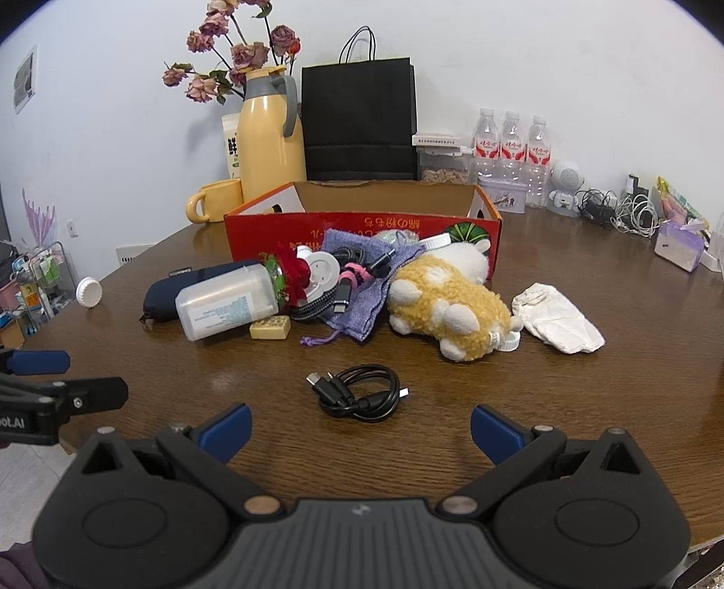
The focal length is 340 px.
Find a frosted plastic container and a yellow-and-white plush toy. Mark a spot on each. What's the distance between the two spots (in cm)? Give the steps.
Frosted plastic container: at (237, 297), depth ≈ 26.0 cm
Yellow-and-white plush toy: at (438, 297), depth ≈ 24.0 cm
Offset in the image plane ≈ 15.7 cm
Depth offset = 26.0 - 24.0 = 2.0 cm
Total distance = √(offset in the image plane² + depth offset²) = √(15.7² + 2.0²) = 15.8 cm
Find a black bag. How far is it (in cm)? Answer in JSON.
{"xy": [358, 109], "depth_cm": 61.7}
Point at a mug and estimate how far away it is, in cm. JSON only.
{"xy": [220, 197], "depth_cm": 61.4}
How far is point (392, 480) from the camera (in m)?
0.167
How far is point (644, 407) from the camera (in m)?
0.187
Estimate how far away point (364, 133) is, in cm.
64.3
